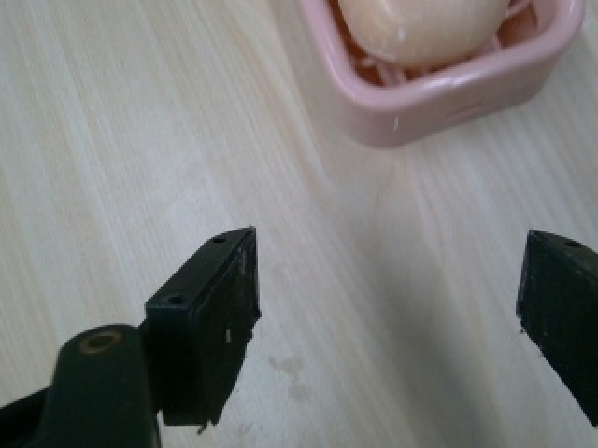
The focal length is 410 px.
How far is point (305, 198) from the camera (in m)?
0.16
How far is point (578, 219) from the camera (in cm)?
14.9
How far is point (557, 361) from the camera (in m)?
0.08
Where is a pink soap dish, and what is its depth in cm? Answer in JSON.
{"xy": [397, 105], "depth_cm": 12.6}
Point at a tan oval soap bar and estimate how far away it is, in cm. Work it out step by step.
Pixel: (419, 32)
Edges: (352, 33), (492, 33)
Apparent size = 492 − 352 = 140 px
Physical size ≈ 4.4 cm
Depth = focal length × physical size / apparent size = 410 × 4.4 / 140 = 12.9 cm
